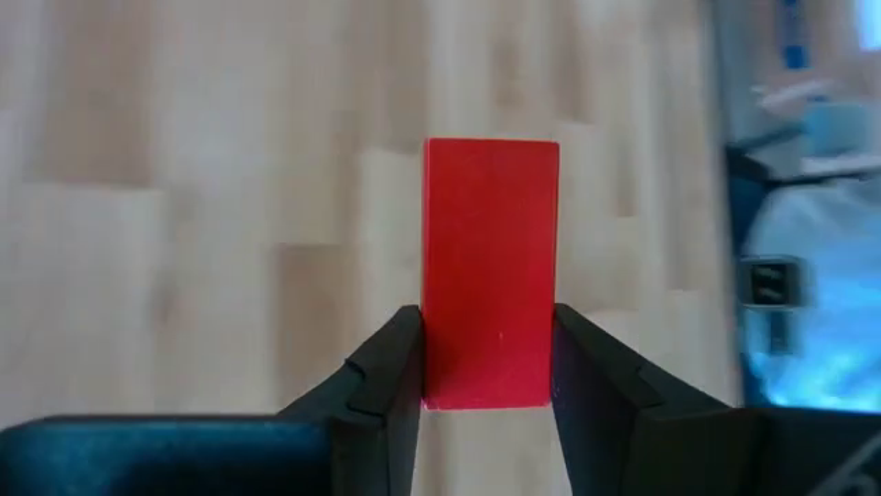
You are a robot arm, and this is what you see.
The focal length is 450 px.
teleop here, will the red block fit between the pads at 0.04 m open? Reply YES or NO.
YES.

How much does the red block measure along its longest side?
0.06 m.

